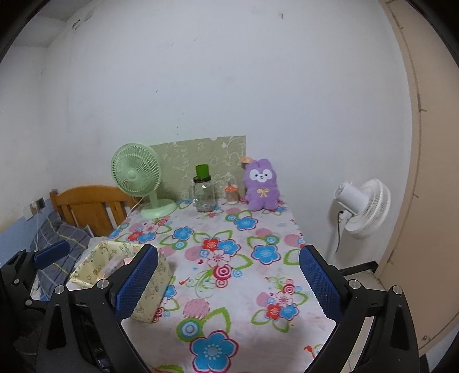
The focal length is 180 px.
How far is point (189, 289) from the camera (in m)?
0.36
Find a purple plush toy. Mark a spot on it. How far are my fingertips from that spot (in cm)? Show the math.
Where the fingertips would meet: at (229, 245), depth: about 12.9 cm
Purple plush toy: at (260, 179), depth: about 68.6 cm
Ahead = object depth - fingertip depth = 68.6 - 12.9 = 55.7 cm
Right of the fingertips: about 12.7 cm
Down from the fingertips: about -10.4 cm
Distance = sqrt(ahead^2 + right^2 + down^2) = sqrt(55.7^2 + 12.7^2 + (-10.4)^2) = 58.1 cm
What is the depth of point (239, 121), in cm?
70.4
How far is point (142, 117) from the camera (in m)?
0.71
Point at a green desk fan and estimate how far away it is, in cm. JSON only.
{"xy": [136, 169], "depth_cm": 56.9}
